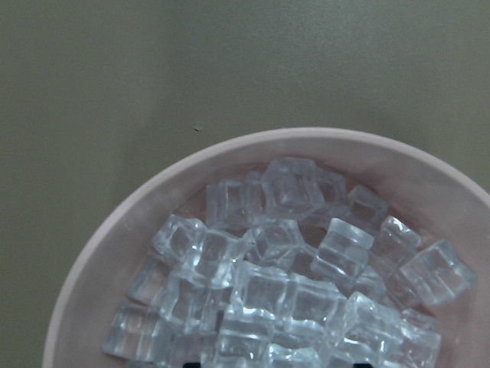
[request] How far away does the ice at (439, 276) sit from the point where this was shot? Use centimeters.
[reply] Approximately 17.3 cm
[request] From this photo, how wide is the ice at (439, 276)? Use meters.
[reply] Approximately 0.026 m
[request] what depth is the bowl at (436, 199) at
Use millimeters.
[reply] Approximately 150 mm
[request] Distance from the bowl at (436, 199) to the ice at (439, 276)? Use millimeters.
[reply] Approximately 47 mm
